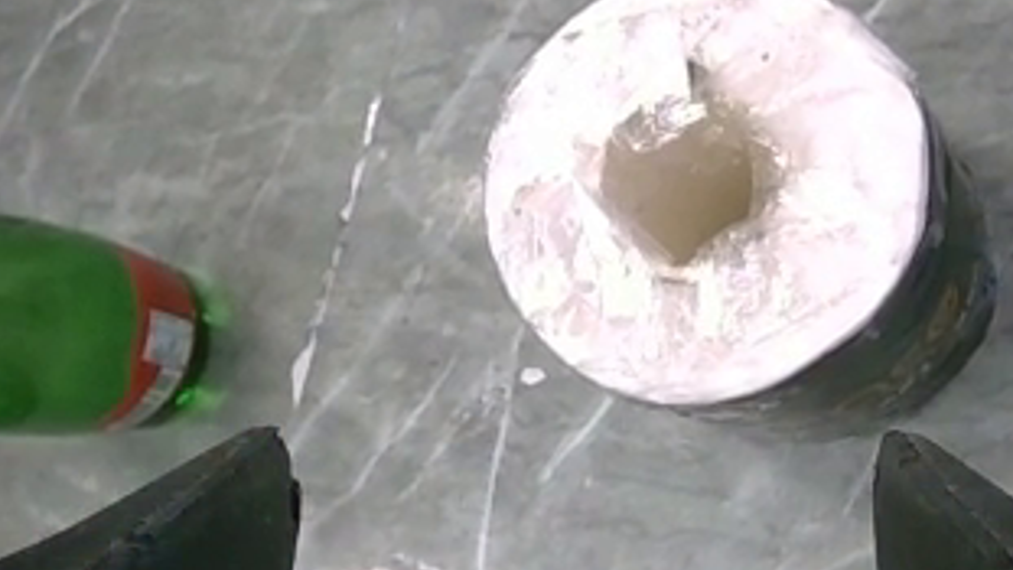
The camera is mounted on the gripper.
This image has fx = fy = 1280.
Q: If the goal is to get the plain white roll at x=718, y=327 nearer the photo's vertical midline, should I tap its left or right side?
A: right
Q: If the camera pans steadily, which direction, right or left, makes the plain white roll drop out of view soonest?
A: left
